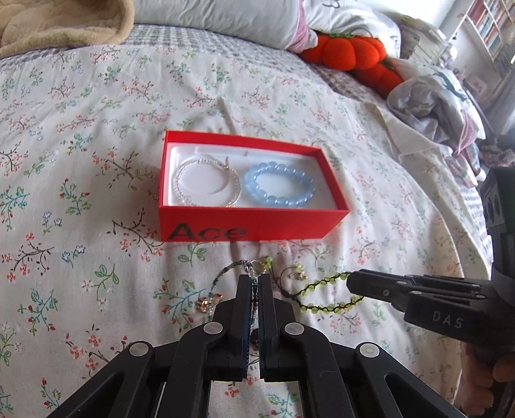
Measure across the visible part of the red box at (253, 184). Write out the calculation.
Actual span: about 10.9 cm
Edge pixels: (253, 138), (253, 240)
Apparent span = 240 - 138 = 102 px
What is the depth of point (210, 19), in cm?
50.5
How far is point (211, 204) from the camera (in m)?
0.208
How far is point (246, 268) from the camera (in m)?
0.224
